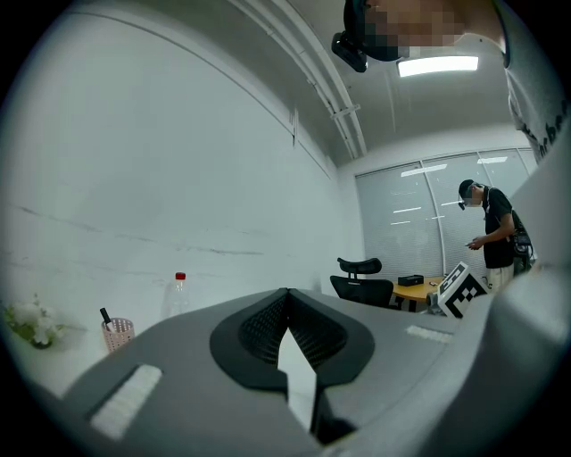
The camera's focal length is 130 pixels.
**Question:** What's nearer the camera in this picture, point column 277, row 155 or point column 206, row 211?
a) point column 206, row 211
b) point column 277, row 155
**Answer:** a

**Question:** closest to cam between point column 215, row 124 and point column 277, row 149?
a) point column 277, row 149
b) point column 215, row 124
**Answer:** b

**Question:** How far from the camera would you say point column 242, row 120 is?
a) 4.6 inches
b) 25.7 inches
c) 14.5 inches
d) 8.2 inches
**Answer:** b

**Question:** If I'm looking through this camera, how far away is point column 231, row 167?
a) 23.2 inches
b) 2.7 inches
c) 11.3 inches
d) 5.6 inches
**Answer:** a

